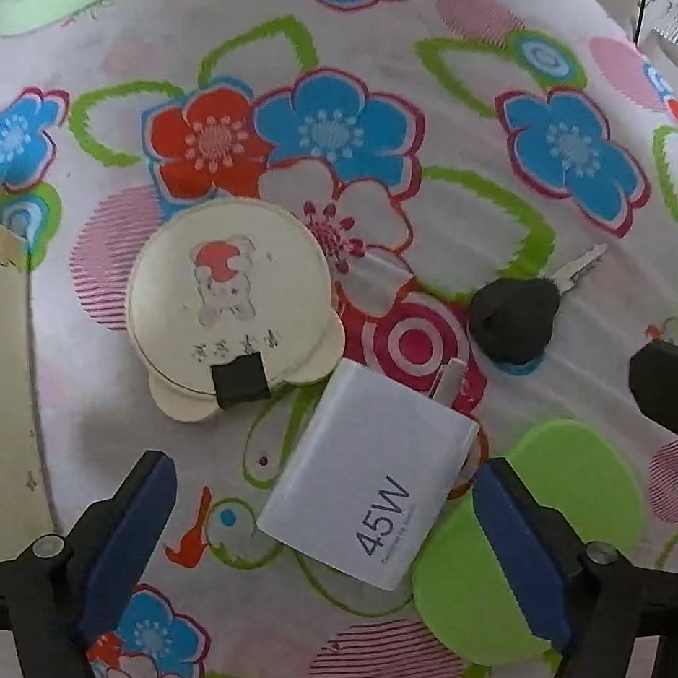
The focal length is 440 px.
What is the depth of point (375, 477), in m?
0.118
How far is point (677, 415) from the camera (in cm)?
7.1
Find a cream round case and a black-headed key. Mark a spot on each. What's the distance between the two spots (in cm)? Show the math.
Cream round case: at (230, 304), depth ≈ 14.9 cm
Black-headed key: at (516, 318), depth ≈ 14.8 cm
Difference across the image ≈ 10.1 cm
Depth difference = 14.9 − 14.8 = 0.1 cm
Straight-line distance = √(difference across the image² + depth difference²) = √(10.1² + 0.1²) = 10.1 cm
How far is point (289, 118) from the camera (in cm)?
17.6
